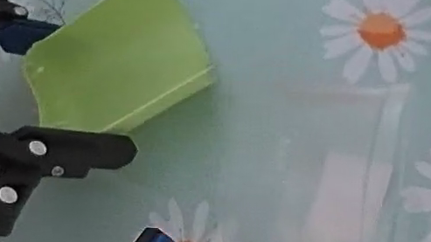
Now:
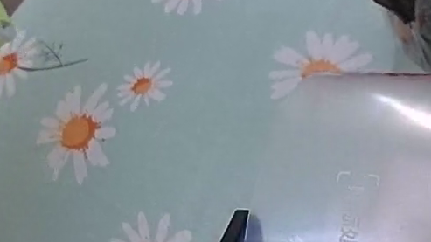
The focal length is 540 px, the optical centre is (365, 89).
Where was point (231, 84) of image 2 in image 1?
[273, 42]
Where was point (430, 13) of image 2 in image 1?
out of view
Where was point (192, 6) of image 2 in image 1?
out of view
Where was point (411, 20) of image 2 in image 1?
out of view
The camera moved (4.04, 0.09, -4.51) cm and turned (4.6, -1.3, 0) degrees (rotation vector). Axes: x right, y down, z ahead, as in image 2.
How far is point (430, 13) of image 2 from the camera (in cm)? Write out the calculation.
In image 1: out of view, so can't triangulate
Estimated depth ≈ 21.2 cm
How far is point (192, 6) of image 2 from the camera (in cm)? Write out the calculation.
In image 1: out of view, so can't triangulate
Estimated depth ≈ 35.7 cm
